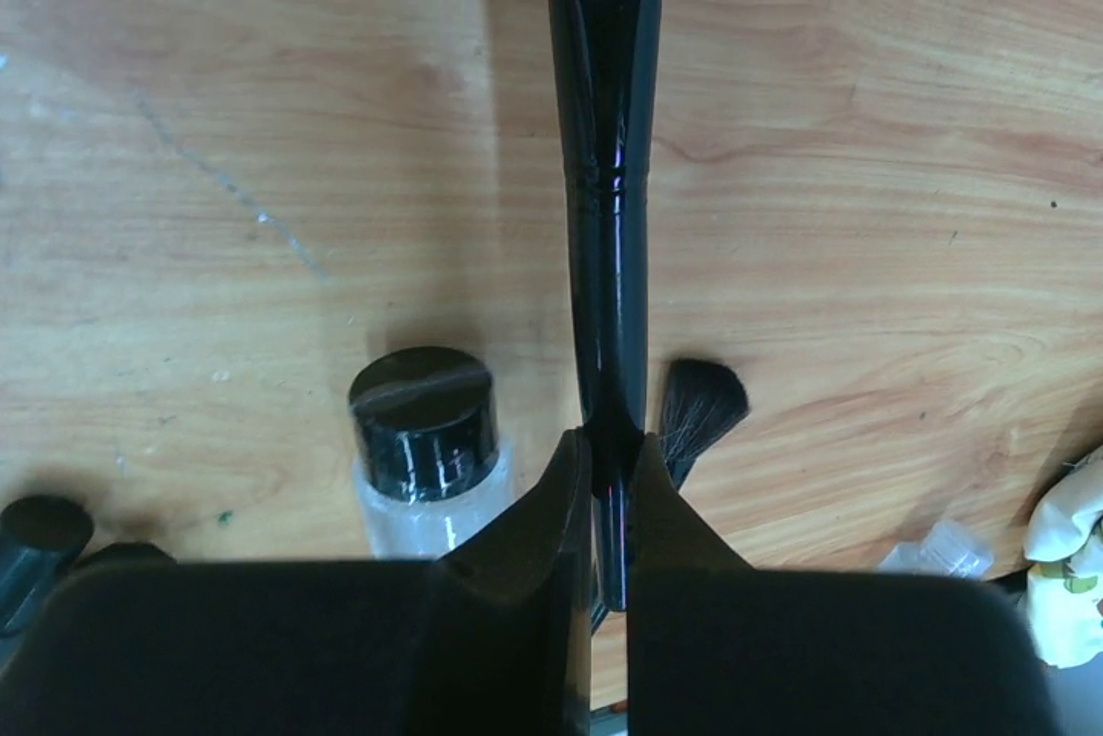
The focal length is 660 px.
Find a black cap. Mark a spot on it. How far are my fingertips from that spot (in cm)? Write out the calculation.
Where the fingertips would meet: pixel (615, 451), depth ≈ 14.9 cm
Black cap: pixel (420, 391), depth ≈ 13.8 cm
Ahead = object depth − fingertip depth = 13.8 − 14.9 = -1.1 cm
Right of the fingertips ≈ -4.0 cm
Down from the fingertips ≈ -1.4 cm
Straight-line distance = √(ahead² + right² + down²) = √((-1.1)² + (-4.0)² + (-1.4)²) = 4.4 cm
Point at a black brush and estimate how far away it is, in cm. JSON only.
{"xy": [703, 402], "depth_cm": 18.8}
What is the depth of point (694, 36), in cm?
13.7
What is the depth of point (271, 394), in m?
0.145
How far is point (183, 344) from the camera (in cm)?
13.1
